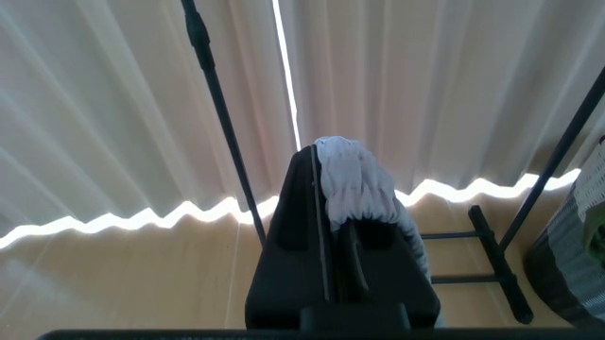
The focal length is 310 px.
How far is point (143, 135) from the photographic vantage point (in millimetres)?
1070

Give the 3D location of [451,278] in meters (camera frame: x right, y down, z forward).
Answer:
(0.512, 0.357, 1.017)

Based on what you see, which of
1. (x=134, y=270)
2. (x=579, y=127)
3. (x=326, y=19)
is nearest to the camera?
(x=579, y=127)

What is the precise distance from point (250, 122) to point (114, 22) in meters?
0.459

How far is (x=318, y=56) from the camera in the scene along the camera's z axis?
88.7 centimetres

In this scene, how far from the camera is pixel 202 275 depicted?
1141 mm

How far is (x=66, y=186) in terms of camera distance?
4.031 ft

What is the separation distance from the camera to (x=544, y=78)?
89.7 centimetres

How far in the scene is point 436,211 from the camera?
1.213 meters

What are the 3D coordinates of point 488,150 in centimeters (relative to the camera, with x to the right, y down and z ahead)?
(67.9, -7.5, 108.7)

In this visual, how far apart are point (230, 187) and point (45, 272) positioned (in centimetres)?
80.9

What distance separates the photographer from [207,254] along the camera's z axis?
1.199 metres

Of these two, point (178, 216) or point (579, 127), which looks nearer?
point (579, 127)

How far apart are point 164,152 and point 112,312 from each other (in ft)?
1.959

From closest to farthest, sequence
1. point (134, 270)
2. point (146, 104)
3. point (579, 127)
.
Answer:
point (579, 127)
point (146, 104)
point (134, 270)

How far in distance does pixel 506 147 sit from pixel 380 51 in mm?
605

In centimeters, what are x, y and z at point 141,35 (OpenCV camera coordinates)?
(-42.5, -37.0, 82.6)

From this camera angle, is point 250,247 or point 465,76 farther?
point 250,247

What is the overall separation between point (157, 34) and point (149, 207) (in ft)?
2.549

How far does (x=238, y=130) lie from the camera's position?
40.82 inches

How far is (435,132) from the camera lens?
105.7cm

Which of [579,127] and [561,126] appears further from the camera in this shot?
[561,126]

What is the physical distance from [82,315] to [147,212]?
17.29 inches
